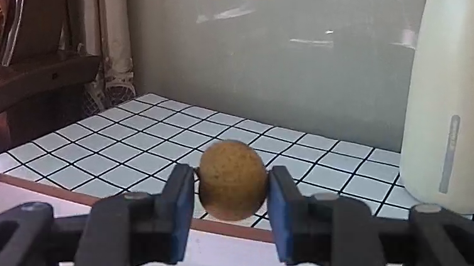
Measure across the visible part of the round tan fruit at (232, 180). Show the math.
Real size ≈ 2.4 cm
Endpoints: (230, 140), (235, 221)
Size in the image = √((235 - 230)² + (221 - 140)²) = 81 px
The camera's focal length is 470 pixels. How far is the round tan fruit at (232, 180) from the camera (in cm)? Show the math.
Depth = focal length × real size / size in the image = 470 × 2.4 / 81 = 13.9 cm
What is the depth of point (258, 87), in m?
0.67
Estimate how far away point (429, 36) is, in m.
0.41
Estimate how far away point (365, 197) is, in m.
0.45
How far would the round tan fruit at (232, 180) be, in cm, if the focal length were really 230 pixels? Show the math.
Depth = focal length × real size / size in the image = 230 × 2.4 / 81 = 6.8 cm
